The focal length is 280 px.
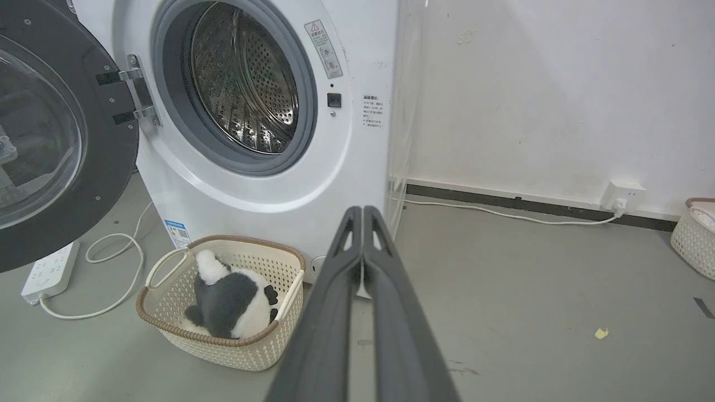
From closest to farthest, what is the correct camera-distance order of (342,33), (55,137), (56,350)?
1. (342,33)
2. (55,137)
3. (56,350)

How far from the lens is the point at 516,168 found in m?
0.913

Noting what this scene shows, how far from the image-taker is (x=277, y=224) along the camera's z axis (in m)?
0.603

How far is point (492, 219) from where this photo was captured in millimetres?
953

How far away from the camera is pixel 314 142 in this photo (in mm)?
490

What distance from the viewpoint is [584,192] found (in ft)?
2.921

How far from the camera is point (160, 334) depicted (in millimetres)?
607

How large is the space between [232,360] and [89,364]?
0.344m

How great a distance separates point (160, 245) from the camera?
2.811ft

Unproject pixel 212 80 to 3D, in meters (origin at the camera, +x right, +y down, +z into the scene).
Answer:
(-0.319, -0.262, 0.602)

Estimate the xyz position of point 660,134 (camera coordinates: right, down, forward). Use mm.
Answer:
(884, -185, 744)

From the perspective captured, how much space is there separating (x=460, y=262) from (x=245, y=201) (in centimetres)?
60.6

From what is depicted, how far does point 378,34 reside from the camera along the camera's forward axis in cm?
35.5

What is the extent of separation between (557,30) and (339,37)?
0.680m

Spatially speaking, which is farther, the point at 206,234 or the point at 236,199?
the point at 206,234

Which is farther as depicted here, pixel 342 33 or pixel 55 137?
pixel 55 137

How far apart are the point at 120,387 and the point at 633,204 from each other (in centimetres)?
143.7

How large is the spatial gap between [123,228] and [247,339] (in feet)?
2.683

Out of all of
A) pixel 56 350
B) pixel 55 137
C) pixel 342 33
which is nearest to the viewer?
pixel 342 33

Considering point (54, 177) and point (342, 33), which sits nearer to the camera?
point (342, 33)

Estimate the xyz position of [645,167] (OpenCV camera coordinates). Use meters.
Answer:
(0.894, -0.094, 0.800)

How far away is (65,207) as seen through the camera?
0.476m

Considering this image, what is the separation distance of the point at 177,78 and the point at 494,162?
3.017 feet
